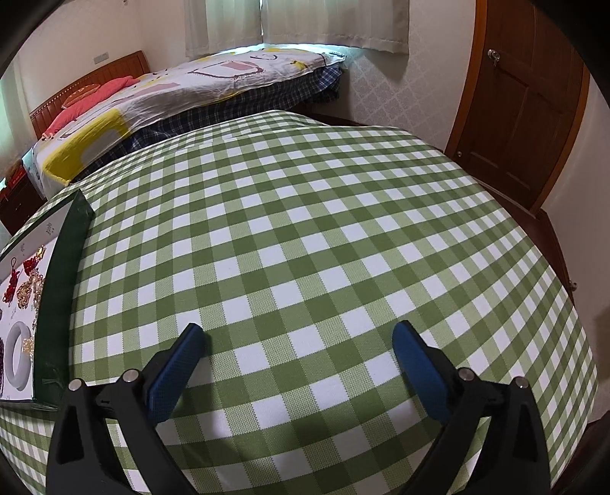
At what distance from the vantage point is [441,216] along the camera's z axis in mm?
165

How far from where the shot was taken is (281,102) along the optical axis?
78.6cm

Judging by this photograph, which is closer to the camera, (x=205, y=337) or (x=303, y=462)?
(x=303, y=462)

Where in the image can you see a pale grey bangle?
(24, 360)

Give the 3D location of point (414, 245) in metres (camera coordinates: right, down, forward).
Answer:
(0.082, -0.011, 0.147)

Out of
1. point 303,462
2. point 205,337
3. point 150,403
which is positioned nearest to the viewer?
point 150,403

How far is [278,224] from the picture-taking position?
0.16 meters

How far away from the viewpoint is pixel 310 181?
19.0 centimetres

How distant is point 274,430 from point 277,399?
1.6cm

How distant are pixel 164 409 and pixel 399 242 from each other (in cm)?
16.1

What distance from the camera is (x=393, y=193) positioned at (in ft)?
0.59

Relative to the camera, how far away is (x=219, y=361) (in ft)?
0.34

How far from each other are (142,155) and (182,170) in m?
0.18

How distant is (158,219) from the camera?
0.17m

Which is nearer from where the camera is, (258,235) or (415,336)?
(415,336)

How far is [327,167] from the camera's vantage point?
20.3 cm

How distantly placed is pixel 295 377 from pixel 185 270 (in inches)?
3.68

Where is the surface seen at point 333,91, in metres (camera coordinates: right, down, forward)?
(0.214, -0.998, 1.090)
